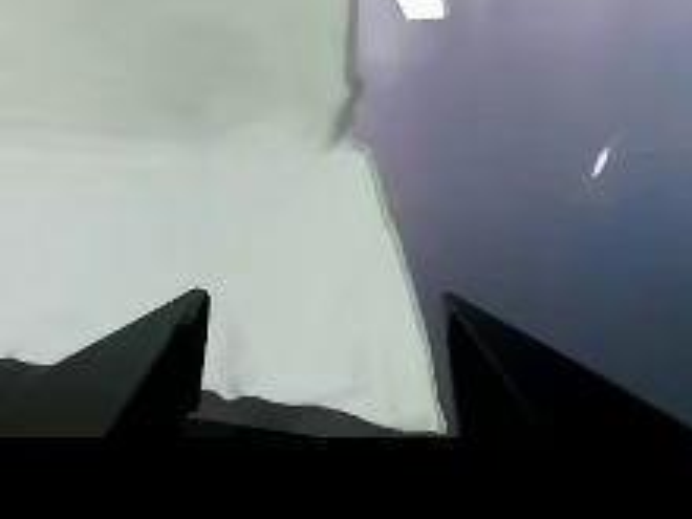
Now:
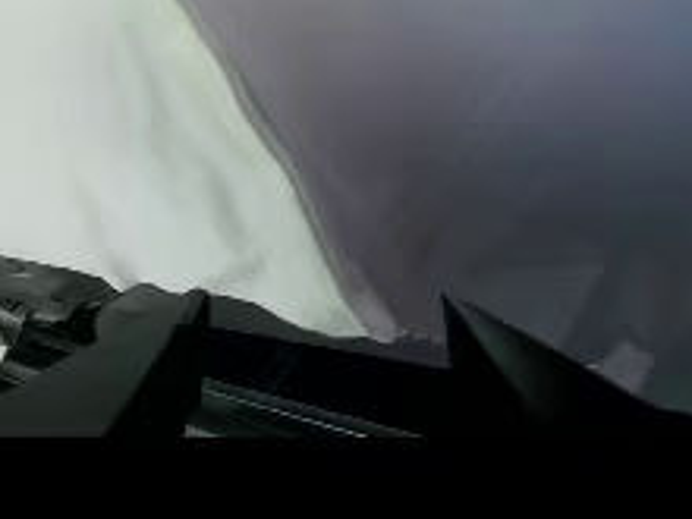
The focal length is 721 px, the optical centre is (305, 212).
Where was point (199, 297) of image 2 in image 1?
on the gripper
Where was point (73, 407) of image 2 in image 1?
on the gripper
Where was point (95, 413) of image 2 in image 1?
on the gripper
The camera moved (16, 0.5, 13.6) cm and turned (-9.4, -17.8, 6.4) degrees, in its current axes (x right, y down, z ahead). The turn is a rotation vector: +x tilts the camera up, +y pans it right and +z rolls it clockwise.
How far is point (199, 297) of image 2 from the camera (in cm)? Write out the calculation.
Match in image 1: it moves with the camera, so can't triangulate
Depth ≈ 16.2 cm
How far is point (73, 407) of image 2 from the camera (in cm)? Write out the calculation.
Match in image 1: it moves with the camera, so can't triangulate
Depth ≈ 10.9 cm
